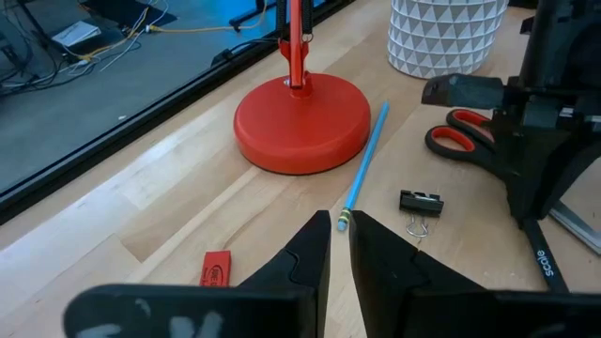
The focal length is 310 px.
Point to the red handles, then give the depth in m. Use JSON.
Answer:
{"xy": [466, 131], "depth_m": 0.303}

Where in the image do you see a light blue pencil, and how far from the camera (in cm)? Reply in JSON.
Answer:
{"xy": [364, 169], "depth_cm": 28.4}

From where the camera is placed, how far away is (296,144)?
280 mm

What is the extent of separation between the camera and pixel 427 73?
373 mm

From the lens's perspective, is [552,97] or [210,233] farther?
[210,233]

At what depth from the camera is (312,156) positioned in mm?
278

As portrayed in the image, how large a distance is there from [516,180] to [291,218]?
0.577ft

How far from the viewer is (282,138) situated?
28.7 centimetres

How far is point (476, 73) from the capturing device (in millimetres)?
386

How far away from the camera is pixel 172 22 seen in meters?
2.963

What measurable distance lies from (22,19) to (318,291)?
3792mm

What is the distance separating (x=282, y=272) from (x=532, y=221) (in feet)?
0.801

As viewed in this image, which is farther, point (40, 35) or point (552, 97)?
point (40, 35)

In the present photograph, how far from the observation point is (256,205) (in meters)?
0.268

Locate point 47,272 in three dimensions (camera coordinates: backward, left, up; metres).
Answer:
(-0.234, 0.199, -0.078)

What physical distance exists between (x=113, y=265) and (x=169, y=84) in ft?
7.150

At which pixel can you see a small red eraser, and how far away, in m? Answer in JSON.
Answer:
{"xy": [216, 268], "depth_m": 0.224}

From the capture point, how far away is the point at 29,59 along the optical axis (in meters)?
2.565

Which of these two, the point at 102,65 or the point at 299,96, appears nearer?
the point at 299,96

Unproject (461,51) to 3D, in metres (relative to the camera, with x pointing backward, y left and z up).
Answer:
(-0.346, -0.181, 0.139)
